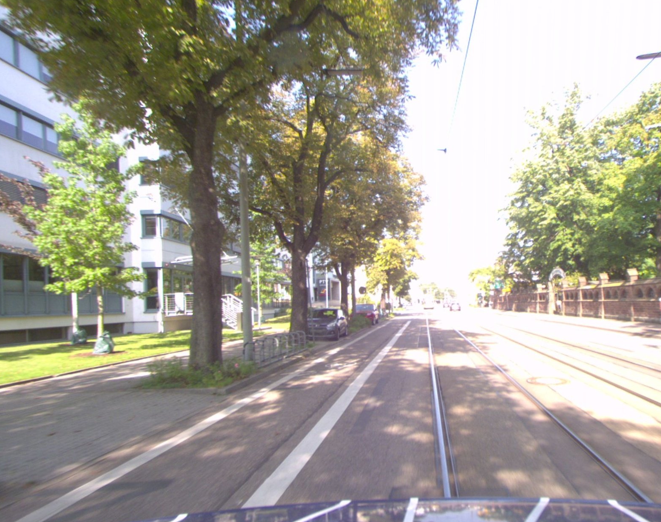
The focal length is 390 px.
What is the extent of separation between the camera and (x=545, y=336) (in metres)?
14.4

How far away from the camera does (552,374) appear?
7.04m

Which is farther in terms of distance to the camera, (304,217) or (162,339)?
(162,339)

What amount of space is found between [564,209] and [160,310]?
3142 cm

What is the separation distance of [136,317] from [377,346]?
1623cm

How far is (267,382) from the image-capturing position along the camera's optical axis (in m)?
9.26

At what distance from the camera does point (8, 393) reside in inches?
375

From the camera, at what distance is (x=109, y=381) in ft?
33.4

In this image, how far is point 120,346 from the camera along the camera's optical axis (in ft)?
58.7

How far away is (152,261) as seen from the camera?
81.9 feet

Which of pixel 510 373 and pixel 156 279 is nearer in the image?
pixel 510 373

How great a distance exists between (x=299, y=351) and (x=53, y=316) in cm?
1354

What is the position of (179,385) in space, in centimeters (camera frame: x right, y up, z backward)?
(-307, -269, -887)

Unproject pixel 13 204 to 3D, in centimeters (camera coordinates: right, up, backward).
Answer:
(-1039, 173, -1627)

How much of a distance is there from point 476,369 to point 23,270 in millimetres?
19604

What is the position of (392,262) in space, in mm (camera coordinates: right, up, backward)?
(7073, -157, -41679)

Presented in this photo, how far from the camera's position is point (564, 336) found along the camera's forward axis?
46.3ft

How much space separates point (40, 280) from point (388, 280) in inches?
1203

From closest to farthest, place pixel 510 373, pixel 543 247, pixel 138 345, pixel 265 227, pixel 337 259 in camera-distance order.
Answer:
pixel 510 373 → pixel 265 227 → pixel 138 345 → pixel 337 259 → pixel 543 247

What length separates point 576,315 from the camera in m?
24.8

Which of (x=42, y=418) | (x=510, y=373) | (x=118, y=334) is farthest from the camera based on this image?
(x=118, y=334)

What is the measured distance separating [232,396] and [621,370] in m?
8.16

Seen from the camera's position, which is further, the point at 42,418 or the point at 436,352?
the point at 436,352
